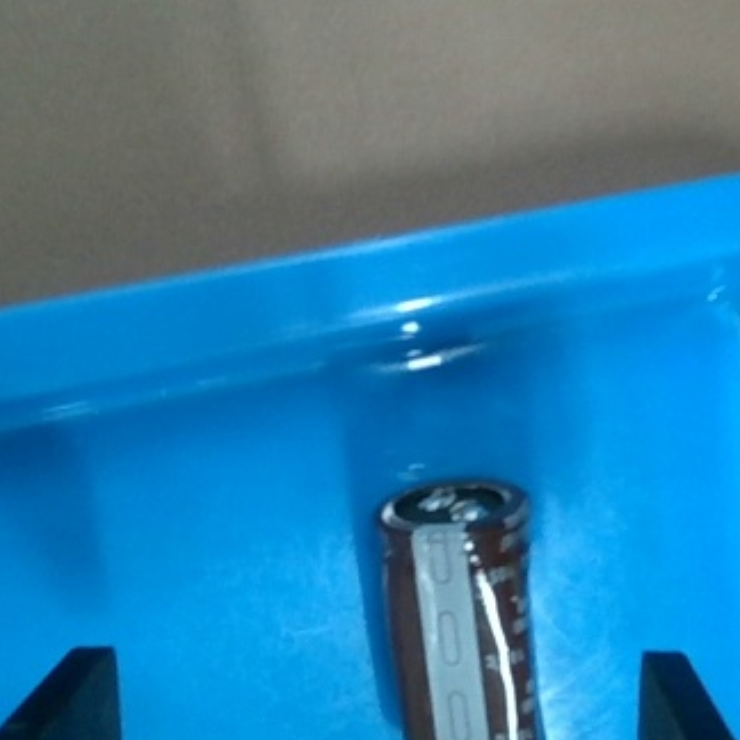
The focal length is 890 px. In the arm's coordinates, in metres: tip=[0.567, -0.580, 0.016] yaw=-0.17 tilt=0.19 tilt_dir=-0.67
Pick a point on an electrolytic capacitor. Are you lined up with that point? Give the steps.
Electrolytic capacitor: pixel (455, 537)
Where the gripper would land: (367, 644)
Gap right in the image ~ 0.014 m
Gap up in the image ~ 0.034 m
Image right, in the arm's axes = (cos(yaw), sin(yaw)) = (cos(-0.17), sin(-0.17)) = (0.986, -0.169)
Image up, in the arm's axes = (-sin(yaw), cos(yaw)) = (0.169, 0.986)
Move = gap right * image right + gap up * image up = 0.014 * (0.986, -0.169) + 0.034 * (0.169, 0.986) = (0.020, 0.031) m
Target = tip + move = (0.567, -0.580) + (0.020, 0.031) = (0.587, -0.549) m
Length of the move = sqrt(0.020**2 + 0.031**2) = 0.037 m
Lined up (within 0.02 m)? 0.037 >= 0.02, so no
